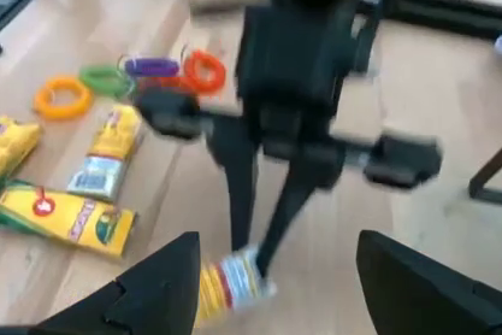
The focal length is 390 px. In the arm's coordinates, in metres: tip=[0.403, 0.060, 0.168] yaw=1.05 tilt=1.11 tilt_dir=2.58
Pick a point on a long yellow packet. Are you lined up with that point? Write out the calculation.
Long yellow packet: at (95, 182)
Going straight down, the gripper lands: below the image
Error right in the image ≈ -0.106 m
Error up in the image ≈ 0.133 m
Image right, in the arm's axes = (cos(yaw), sin(yaw)) = (cos(1.05), sin(1.05)) = (0.498, 0.867)
Image up, in the arm's axes = (-sin(yaw), cos(yaw)) = (-0.867, 0.498)
Move = error right × image right + error up × image up = -0.106 × (0.498, 0.867) + 0.133 × (-0.867, 0.498) = (-0.168, -0.026) m
Target = tip + move = (0.403, 0.060) + (-0.168, -0.026) = (0.235, 0.034) m
Length of the move = √((-0.168)² + (-0.026)²) = 0.170 m
Lined up (within 0.02 m)? 0.170 ≥ 0.02, so no
